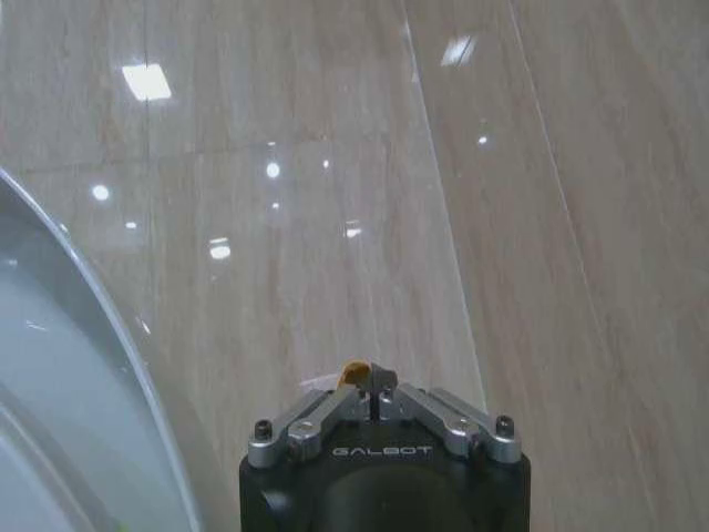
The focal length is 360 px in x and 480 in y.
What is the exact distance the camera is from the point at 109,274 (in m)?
0.524

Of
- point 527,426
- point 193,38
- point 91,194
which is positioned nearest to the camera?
point 527,426

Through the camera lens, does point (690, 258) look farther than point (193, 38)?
No

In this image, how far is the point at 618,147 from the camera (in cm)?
30.7

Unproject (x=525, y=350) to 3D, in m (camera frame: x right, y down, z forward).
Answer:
(0.218, 0.079, 0.459)

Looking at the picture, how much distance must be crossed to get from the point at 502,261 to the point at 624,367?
190 millimetres

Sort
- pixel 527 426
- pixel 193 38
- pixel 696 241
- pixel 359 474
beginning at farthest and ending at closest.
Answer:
pixel 193 38, pixel 527 426, pixel 696 241, pixel 359 474

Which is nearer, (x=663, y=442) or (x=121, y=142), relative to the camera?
(x=663, y=442)

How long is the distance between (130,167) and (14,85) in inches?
8.10

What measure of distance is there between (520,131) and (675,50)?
176 millimetres

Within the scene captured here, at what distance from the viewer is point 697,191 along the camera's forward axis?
25.2 cm

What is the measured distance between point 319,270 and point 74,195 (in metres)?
0.383

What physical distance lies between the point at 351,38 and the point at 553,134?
1.454 ft

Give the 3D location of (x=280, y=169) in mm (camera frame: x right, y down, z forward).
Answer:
(-130, -128, 608)

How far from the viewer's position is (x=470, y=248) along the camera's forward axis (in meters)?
0.573

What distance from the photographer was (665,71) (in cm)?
26.5

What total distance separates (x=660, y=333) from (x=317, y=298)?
421 mm

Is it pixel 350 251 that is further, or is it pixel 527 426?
pixel 350 251

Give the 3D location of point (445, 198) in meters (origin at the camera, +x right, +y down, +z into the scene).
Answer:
(0.158, -0.094, 0.637)

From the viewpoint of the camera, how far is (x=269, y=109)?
0.628 m

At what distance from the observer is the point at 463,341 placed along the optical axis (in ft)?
1.931

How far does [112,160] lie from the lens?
22.13 inches

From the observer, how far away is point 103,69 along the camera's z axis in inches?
23.37
